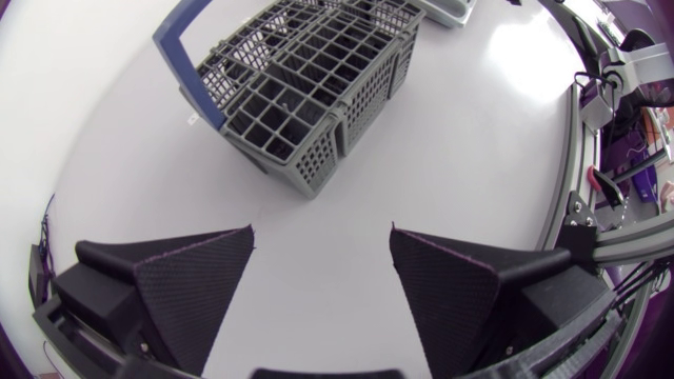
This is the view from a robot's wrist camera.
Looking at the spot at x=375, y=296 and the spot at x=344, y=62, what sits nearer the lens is the spot at x=344, y=62.
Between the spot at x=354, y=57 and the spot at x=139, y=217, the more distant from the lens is the spot at x=139, y=217.
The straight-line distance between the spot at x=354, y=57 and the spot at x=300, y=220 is 17.5 centimeters.
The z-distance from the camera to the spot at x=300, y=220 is 25.8 centimeters.
